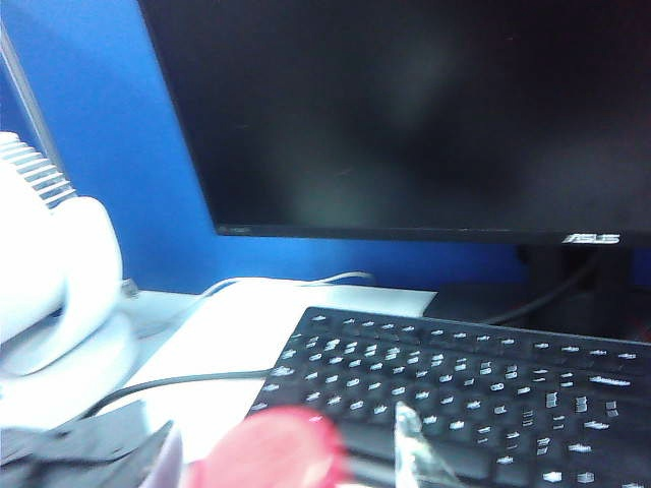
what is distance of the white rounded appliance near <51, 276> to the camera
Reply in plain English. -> Depth: 455 mm.
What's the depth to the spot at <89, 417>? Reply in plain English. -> The spot at <89, 417> sits about 441 mm away.
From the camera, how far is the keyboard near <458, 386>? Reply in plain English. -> Roughly 361 mm.
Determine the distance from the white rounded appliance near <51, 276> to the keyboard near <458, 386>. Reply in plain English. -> About 393 mm, straight-line.
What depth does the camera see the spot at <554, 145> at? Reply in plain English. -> Looks like 290 mm.
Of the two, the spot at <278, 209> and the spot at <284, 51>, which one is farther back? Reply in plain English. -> the spot at <278, 209>
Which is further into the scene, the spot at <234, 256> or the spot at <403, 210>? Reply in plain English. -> I'd go with the spot at <234, 256>.
